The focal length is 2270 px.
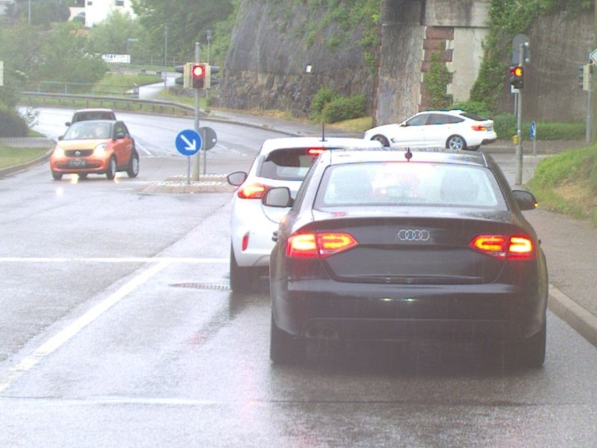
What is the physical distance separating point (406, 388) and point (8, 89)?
65927mm

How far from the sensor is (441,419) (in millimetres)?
11325

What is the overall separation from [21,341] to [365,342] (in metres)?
2.44

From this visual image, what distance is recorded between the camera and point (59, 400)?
39.9 feet

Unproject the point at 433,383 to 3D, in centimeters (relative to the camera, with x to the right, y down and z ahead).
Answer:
(82, 96, 1372)

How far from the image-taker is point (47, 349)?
48.0 ft

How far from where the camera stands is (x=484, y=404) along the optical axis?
1197 cm

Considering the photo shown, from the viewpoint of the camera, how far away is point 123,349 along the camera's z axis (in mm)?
14561

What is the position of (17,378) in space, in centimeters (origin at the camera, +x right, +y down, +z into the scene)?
(-160, 87, 1302)

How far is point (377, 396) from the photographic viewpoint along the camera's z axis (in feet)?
45.0

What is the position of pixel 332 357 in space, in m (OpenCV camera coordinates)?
(0.21, 0.81, 13.96)

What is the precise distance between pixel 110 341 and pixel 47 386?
2537 mm

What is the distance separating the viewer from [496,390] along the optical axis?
1351cm

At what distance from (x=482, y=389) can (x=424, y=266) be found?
0.85 meters

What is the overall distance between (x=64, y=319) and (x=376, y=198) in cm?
361

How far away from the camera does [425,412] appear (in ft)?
38.1

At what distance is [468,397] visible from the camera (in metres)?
13.7
